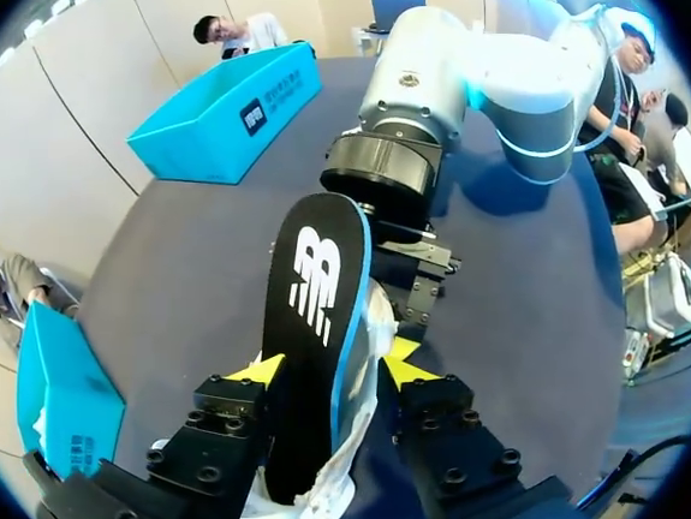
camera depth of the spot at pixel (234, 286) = 12 in
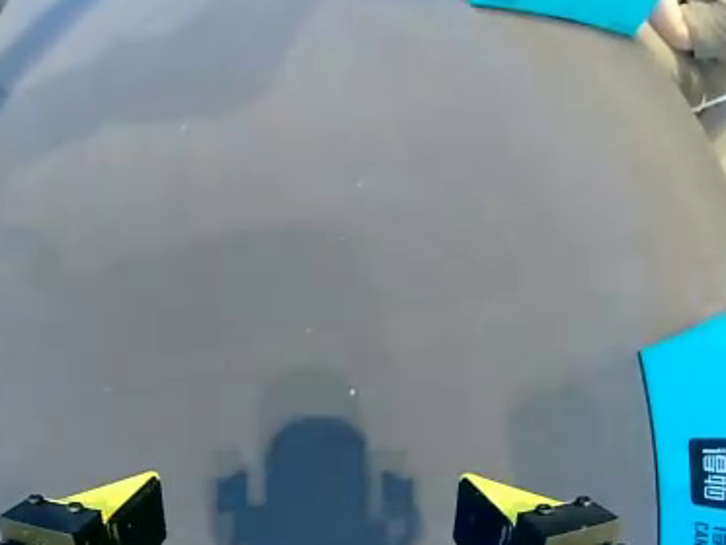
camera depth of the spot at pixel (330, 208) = 12 in
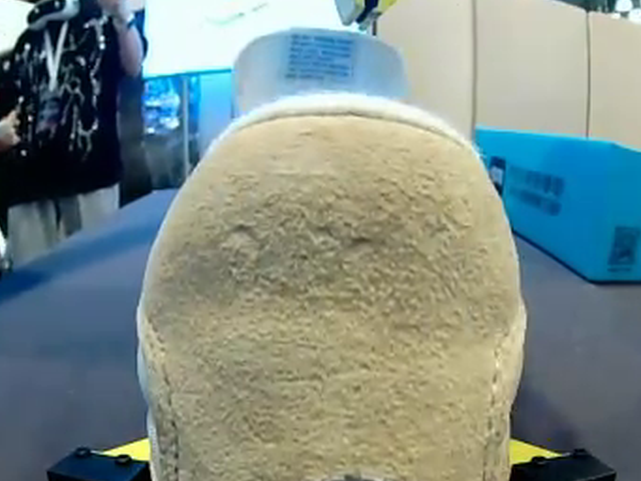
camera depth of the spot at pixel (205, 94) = 83 in
